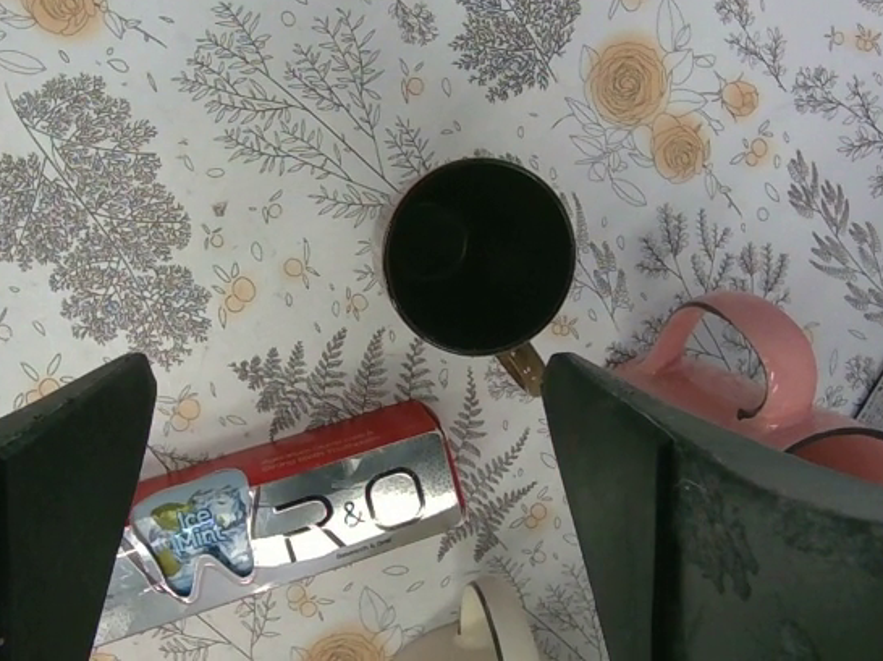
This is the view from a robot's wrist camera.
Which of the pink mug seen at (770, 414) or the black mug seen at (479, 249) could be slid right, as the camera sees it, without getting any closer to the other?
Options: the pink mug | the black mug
the pink mug

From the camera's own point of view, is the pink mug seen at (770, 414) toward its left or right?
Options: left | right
right

